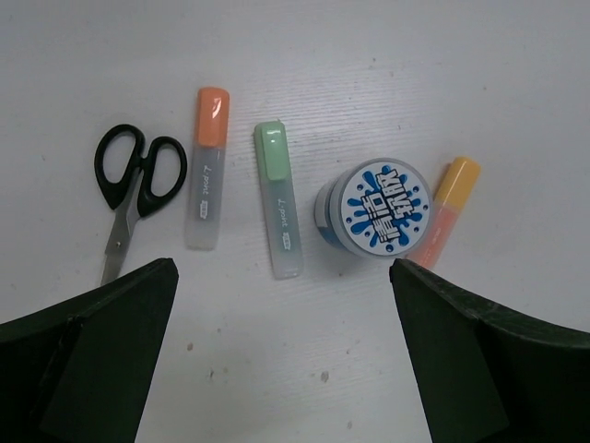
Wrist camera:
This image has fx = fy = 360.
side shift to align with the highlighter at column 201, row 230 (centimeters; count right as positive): -7
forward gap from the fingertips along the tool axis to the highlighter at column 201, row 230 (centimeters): 9
